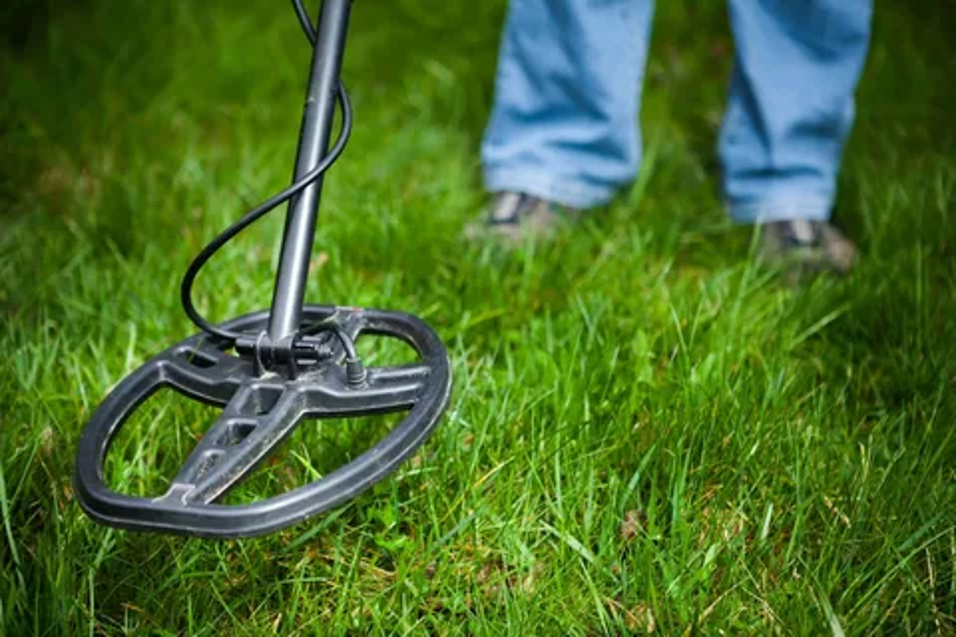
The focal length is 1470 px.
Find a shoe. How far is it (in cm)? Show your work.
Pixel: (520, 219)
Opposite edges: (465, 229), (578, 212)
Span in pixels = sqrt((578 - 465)**2 + (229 - 212)**2) = 114 px
Actual span ~ 19.7 cm
Distance from the camera = focal length * actual span / span in pixels = 1470 * 19.7 / 114 = 254.0 cm
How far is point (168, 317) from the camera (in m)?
2.23
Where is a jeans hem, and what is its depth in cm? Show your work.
Pixel: (781, 210)
Opposite edges: (729, 212), (831, 208)
Span in pixels = sqrt((831 - 729)**2 + (212 - 208)**2) = 102 px
Actual span ~ 17.4 cm
Distance from the camera = focal length * actual span / span in pixels = 1470 * 17.4 / 102 = 250.8 cm
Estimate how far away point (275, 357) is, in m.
1.77
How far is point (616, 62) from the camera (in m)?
2.51
